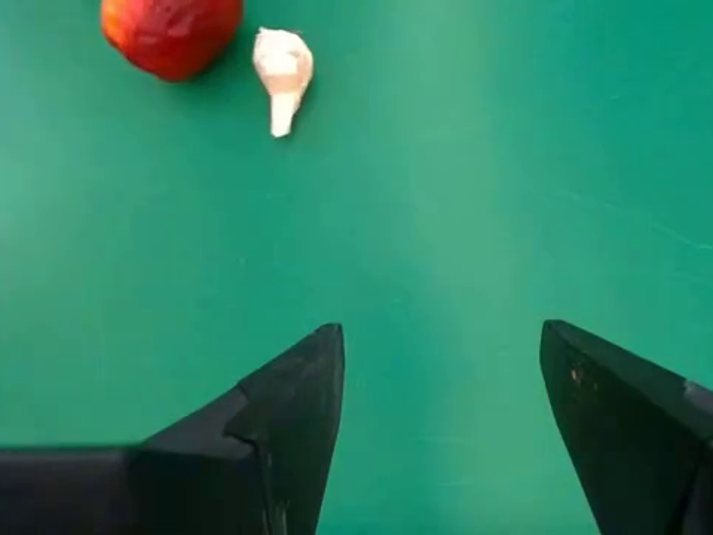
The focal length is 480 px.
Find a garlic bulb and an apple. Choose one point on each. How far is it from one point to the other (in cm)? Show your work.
Garlic bulb: at (280, 63), depth ≈ 31.6 cm
Apple: at (171, 30), depth ≈ 29.5 cm
Offset across the image ≈ 6.4 cm
Depth offset = 31.6 − 29.5 = 2.1 cm
Distance = √(offset across the image² + depth offset²) = √(6.4² + 2.1²) = 6.7 cm
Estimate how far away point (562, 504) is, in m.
0.32
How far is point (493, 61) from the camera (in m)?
0.35
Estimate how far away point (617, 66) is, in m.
0.35
